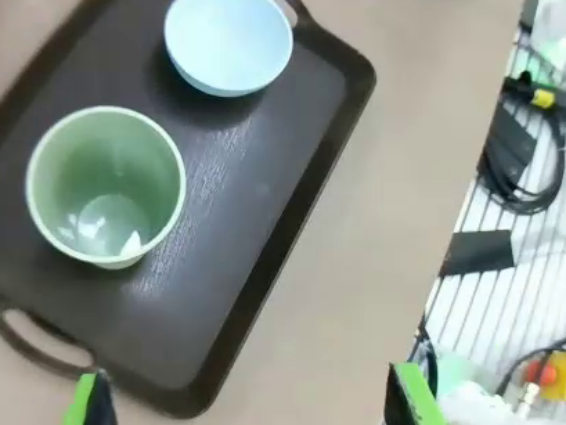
Prompt: From where this photo was taken, how far away is the spot at [288, 78] in cm? Round it.
Response: 49 cm

Prompt: Estimate depth: the spot at [71, 332]. Report lengths in cm. Round it.
Response: 38 cm

Prompt: Can you measure the spot at [181, 15] to the spot at [288, 78] in cm? Round it.
Response: 13 cm

Prompt: how far the spot at [372, 416] from the spot at [71, 332]
Report lengths in cm. Round it.
Response: 29 cm

Prompt: Work out how far the spot at [248, 154] is from the camera's viewpoint. Report lengths in cm. Round it.
Response: 46 cm

Prompt: Please tell me the depth of the spot at [271, 238] as seen from the camera. Report lengths in cm. Round it.
Response: 44 cm

Prompt: If I'm looking through this camera, how far away is the spot at [181, 15] in cm? Round it.
Response: 41 cm

